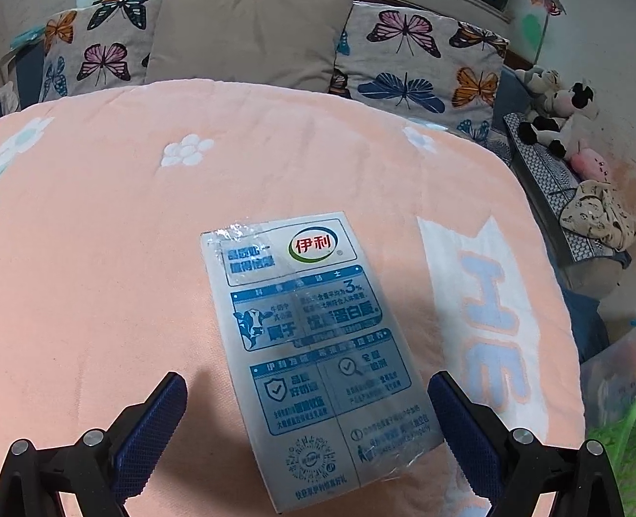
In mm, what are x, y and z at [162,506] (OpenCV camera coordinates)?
(-66, 104, 82)

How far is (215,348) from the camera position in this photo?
131 millimetres

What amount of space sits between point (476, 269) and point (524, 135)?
1.04 m

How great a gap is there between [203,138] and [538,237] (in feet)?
1.04

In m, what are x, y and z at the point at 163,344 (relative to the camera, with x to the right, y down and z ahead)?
(-0.074, 0.040, 0.126)

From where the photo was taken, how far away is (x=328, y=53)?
73.2 cm

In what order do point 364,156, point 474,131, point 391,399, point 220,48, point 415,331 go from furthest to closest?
1. point 474,131
2. point 220,48
3. point 364,156
4. point 415,331
5. point 391,399

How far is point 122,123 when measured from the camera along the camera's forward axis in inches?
8.91

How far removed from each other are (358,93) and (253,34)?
0.35 meters

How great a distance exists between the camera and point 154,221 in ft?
0.55

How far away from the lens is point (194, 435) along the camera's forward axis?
106 mm

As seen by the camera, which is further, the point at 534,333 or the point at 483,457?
the point at 534,333

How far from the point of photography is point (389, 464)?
7.7cm

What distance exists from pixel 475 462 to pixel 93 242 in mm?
218

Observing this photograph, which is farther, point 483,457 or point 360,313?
point 360,313

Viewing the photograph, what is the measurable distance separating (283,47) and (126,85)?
1.679 ft

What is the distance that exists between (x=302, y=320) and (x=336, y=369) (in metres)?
0.02

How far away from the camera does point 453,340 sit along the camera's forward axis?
0.514 feet

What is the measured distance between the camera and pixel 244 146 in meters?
0.22

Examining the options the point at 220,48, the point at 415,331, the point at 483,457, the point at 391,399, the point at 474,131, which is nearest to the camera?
the point at 483,457

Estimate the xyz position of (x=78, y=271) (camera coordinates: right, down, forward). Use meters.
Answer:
(-0.141, 0.003, 0.137)

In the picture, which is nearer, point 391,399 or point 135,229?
point 391,399

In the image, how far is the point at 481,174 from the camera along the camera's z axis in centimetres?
27.0
